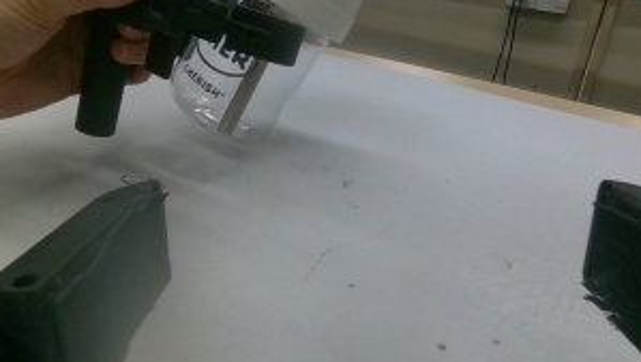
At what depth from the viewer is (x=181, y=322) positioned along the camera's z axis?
0.188 metres

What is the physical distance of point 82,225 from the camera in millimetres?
77

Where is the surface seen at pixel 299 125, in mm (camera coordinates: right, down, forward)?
(-16, -43, 358)

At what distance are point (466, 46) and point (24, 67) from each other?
142.9cm

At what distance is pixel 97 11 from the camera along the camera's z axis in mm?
267

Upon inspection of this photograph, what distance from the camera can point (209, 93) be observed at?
28.5 cm

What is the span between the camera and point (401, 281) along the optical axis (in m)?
0.212

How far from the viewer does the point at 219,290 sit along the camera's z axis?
20.4 cm

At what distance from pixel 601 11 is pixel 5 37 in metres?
1.450

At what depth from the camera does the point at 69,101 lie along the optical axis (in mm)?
385

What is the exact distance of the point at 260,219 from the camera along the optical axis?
25.0 cm

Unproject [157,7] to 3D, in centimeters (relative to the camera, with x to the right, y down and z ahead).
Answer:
(-7.9, -8.4, 22.5)

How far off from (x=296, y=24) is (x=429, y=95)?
0.664 feet

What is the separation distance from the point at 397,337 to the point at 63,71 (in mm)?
242

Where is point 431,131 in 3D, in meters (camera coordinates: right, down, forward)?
(0.086, -0.038, 0.356)

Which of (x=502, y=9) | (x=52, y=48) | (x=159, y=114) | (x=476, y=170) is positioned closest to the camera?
(x=52, y=48)

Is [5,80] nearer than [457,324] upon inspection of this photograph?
No

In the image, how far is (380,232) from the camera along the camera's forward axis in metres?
0.244

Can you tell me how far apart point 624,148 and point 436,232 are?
0.670 feet

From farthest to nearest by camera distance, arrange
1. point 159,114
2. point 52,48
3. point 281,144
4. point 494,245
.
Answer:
point 159,114
point 281,144
point 52,48
point 494,245

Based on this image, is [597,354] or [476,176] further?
[476,176]

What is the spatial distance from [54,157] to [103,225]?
10.35 inches
